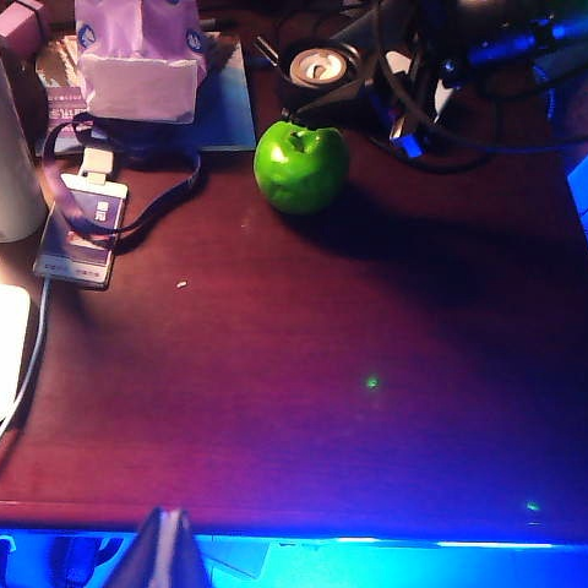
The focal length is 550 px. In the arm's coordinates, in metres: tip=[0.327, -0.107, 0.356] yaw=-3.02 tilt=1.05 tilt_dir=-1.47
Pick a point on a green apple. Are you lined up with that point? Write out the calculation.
Green apple: pixel (300, 164)
Where the gripper would land if lowered vertically: below the picture
Gap right in the picture ≈ 0.077 m
Gap up in the picture ≈ 0.311 m
Picture right, in the arm's axes = (cos(yaw), sin(yaw)) = (cos(-3.02), sin(-3.02)) = (-0.993, -0.121)
Picture up, in the arm's axes = (-sin(yaw), cos(yaw)) = (0.121, -0.993)
Move = gap right · picture right + gap up · picture up = 0.077 · (-0.993, -0.121) + 0.311 · (0.121, -0.993) = (-0.039, -0.318) m
New position = tip + move = (0.327, -0.107) + (-0.039, -0.318) = (0.288, -0.425) m
Distance to move = √((-0.039)² + (-0.318)²) = 0.320 m
Lined up (within 0.02 m)? 0.320 ≥ 0.02, so no
